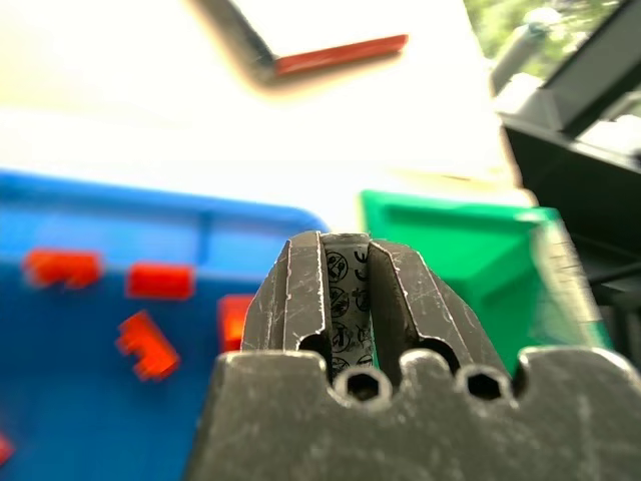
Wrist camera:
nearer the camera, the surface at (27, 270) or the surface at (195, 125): The surface at (27, 270)
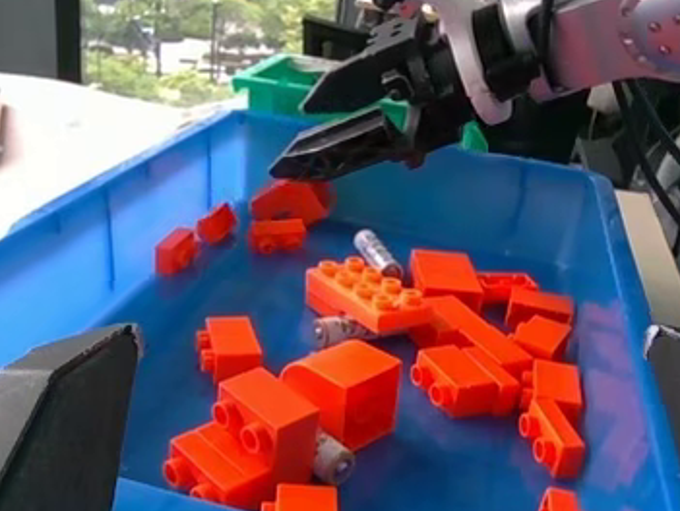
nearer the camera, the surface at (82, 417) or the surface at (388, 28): The surface at (82, 417)
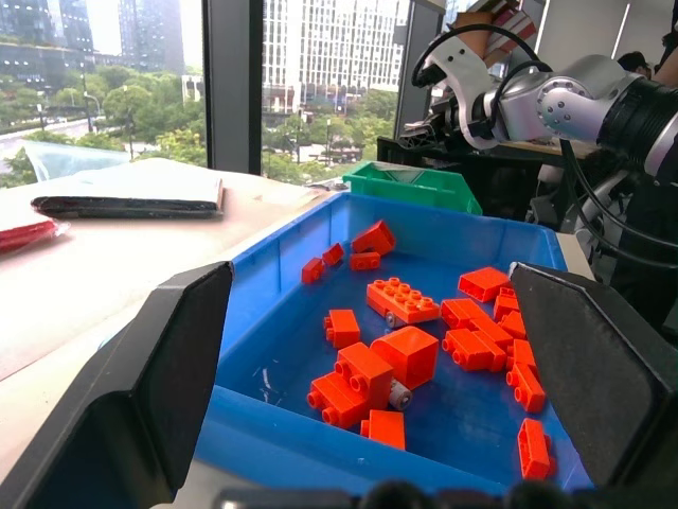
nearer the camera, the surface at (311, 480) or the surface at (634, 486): The surface at (634, 486)
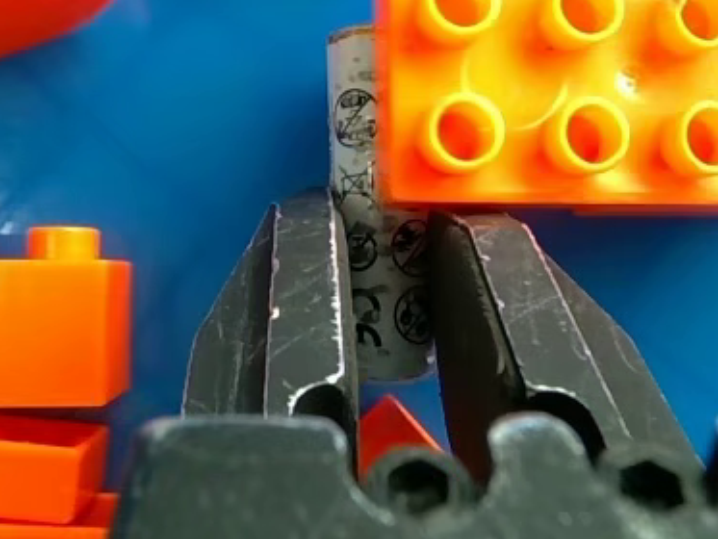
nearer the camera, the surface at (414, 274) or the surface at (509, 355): The surface at (509, 355)
